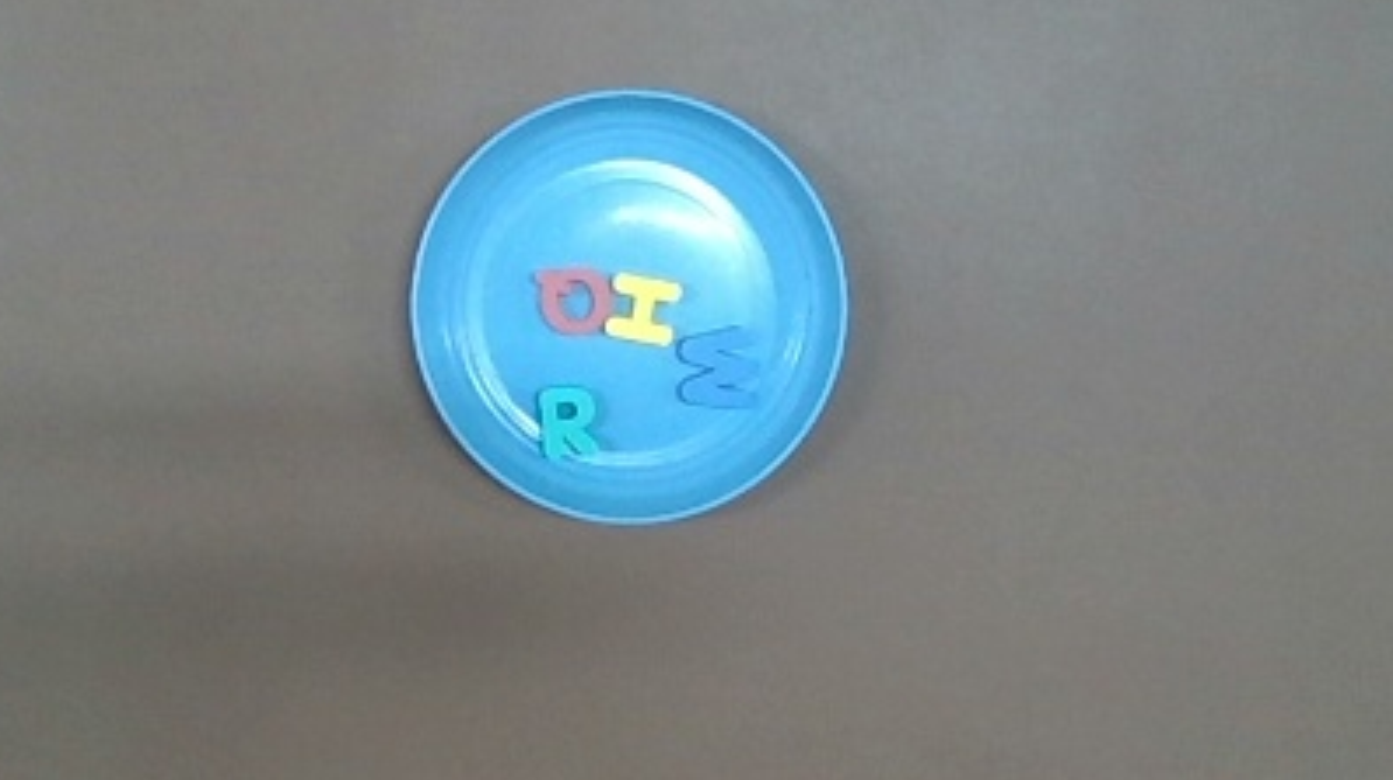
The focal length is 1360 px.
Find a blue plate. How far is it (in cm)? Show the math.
Position in the image: (775, 211)
Edge pixels: (411, 307), (848, 307)
Apparent size = 848 - 411 = 437 px
Actual size ≈ 19.9 cm
Distance from the camera = focal length · actual size / apparent size = 1360 · 19.9 / 437 = 61.9 cm
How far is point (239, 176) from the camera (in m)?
0.635
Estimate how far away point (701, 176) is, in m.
0.626
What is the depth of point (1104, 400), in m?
0.642
